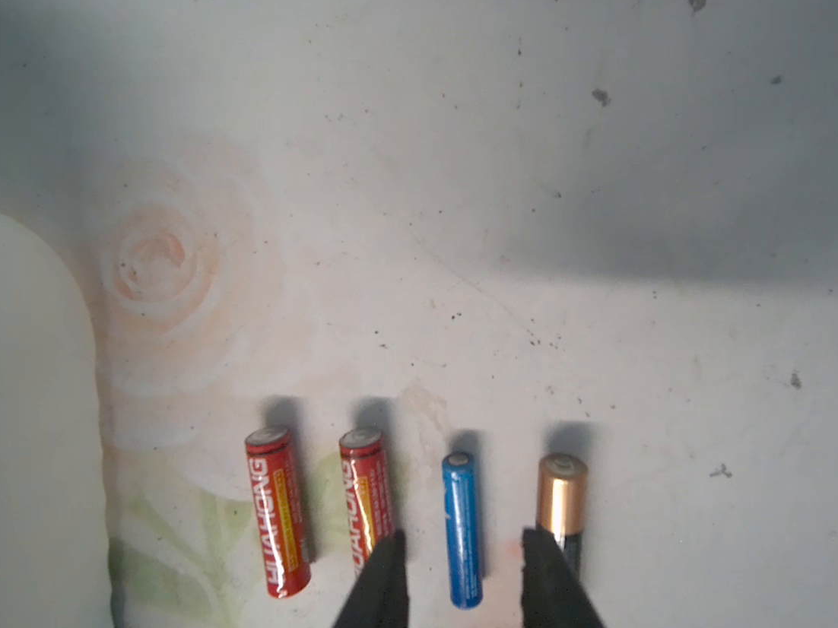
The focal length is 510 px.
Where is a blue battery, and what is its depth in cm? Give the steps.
Pixel: (461, 502)
Edges: (457, 451), (466, 608)
Size in pixels = √((466 - 457)² + (608 - 451)²) = 157 px
True size ≈ 4.6 cm
Distance from the camera = focal length · true size / size in pixels = 510 · 4.6 / 157 = 14.9 cm
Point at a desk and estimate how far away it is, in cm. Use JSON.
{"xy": [741, 185], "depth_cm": 13.9}
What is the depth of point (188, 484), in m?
0.174
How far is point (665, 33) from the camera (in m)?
0.136
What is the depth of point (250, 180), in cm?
15.6
